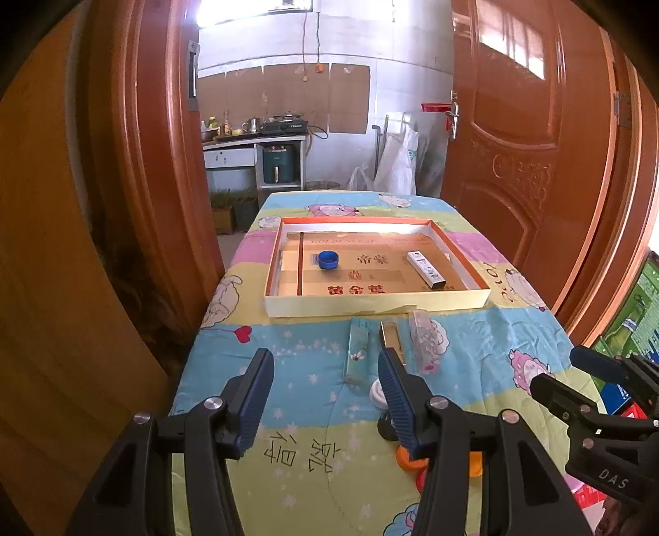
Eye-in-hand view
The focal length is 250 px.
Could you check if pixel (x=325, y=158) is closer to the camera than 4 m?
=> Yep
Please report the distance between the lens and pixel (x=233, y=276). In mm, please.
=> It's roughly 354 mm from the lens.
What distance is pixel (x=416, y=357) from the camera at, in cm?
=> About 25.1 cm from the camera.
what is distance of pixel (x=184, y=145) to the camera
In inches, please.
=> The depth is 8.5 in.
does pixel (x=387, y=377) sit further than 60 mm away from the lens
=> Yep
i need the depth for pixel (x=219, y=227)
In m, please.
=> About 1.848 m from the camera.
